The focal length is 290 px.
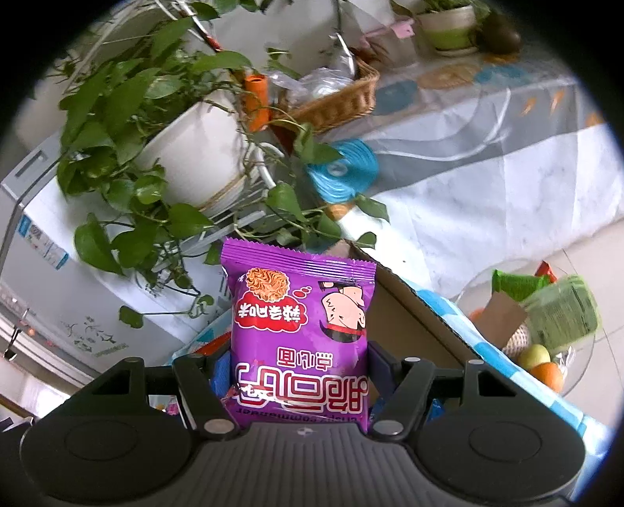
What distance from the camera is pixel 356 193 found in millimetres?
444

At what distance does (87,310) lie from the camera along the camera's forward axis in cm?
44.1

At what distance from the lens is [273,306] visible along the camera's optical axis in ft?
0.382

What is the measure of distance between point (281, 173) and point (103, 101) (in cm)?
27.3

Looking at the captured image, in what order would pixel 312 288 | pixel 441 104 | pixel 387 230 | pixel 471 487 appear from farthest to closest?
pixel 387 230, pixel 441 104, pixel 312 288, pixel 471 487

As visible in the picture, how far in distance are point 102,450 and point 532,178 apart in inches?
23.05

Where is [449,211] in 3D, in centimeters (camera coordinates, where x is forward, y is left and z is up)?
(46.1, -23.7, 7.5)

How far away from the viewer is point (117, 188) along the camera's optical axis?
300mm

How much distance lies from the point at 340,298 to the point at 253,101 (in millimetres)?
392

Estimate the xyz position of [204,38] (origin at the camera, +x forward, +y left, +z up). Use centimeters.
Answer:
(35.3, 16.7, 34.7)

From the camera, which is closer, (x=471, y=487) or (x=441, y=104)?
(x=471, y=487)

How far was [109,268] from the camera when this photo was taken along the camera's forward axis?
1.023ft

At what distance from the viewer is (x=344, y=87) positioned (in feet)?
1.276

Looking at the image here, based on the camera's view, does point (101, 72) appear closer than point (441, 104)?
Yes

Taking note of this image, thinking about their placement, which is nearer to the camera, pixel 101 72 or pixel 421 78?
pixel 101 72

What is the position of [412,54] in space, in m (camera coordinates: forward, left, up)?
(0.481, -0.211, 0.417)

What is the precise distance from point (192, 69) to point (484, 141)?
40.9 cm

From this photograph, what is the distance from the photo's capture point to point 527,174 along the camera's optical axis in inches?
15.39

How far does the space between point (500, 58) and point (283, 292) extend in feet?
1.944

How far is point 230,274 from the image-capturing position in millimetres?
128

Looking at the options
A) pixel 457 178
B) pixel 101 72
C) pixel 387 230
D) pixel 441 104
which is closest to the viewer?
pixel 101 72

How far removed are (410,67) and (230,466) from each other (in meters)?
0.670

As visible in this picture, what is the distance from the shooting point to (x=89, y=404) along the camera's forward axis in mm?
50
